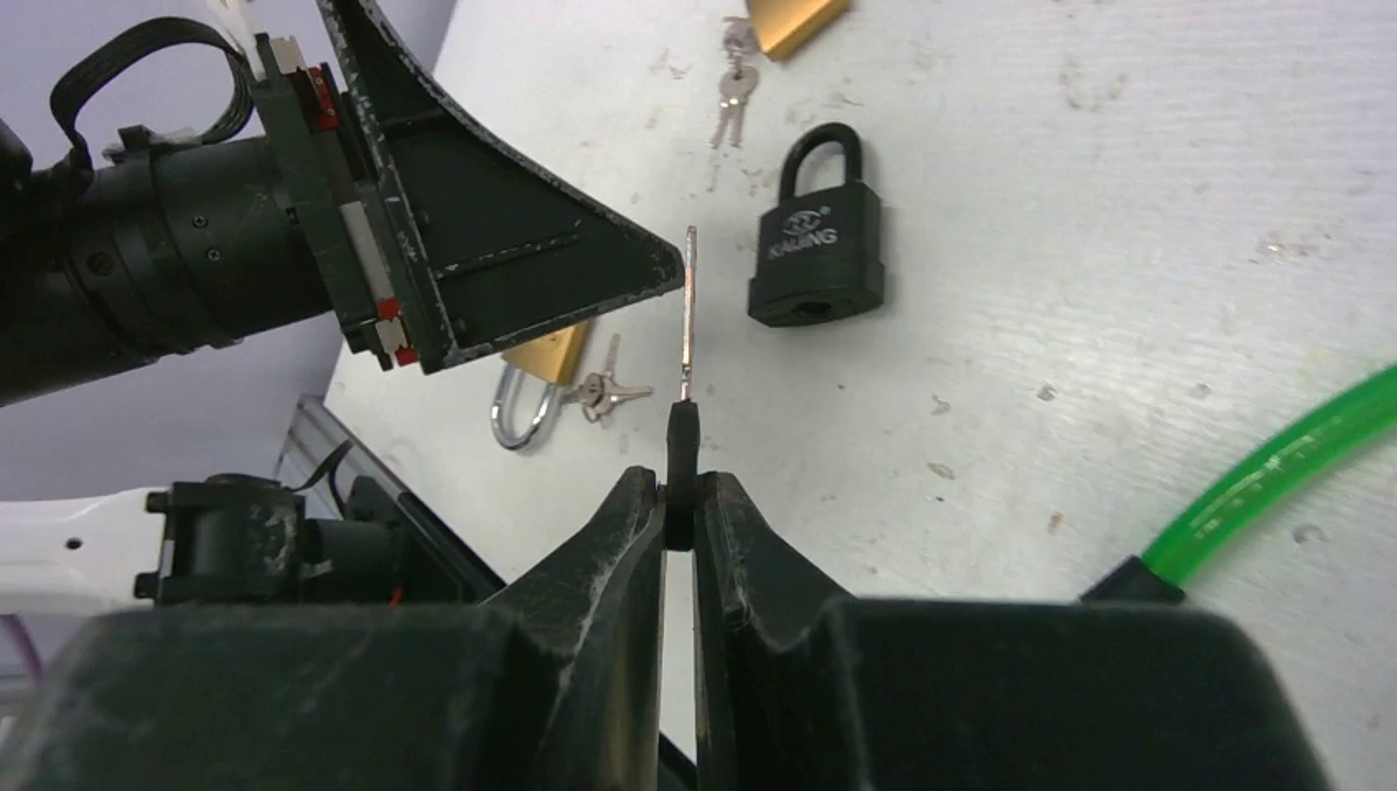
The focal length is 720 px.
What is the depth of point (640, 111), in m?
0.43
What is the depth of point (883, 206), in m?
0.30
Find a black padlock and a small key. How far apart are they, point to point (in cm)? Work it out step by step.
Black padlock: pixel (817, 284), depth ≈ 28.1 cm
Small key: pixel (740, 81), depth ≈ 37.2 cm
Offset in the image plane ≈ 12.3 cm
Depth offset = 37.2 − 28.1 = 9.1 cm
Distance = √(offset in the image plane² + depth offset²) = √(12.3² + 9.1²) = 15.3 cm
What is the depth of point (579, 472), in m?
0.40
